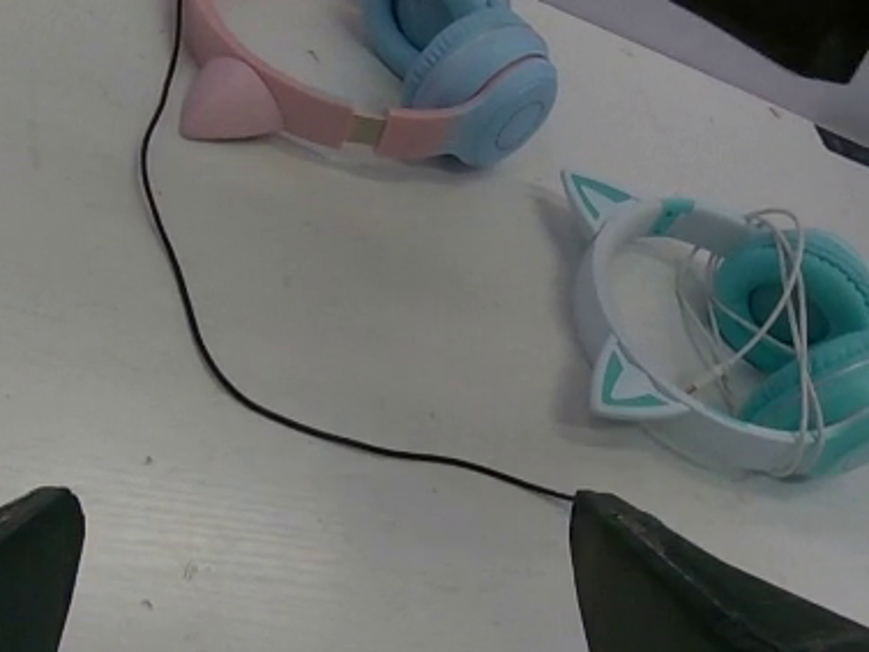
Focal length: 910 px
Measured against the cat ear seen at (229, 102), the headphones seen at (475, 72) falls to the right in the image.
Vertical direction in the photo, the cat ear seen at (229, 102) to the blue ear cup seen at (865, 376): down.
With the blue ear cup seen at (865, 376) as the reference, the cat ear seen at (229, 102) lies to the left in the picture.
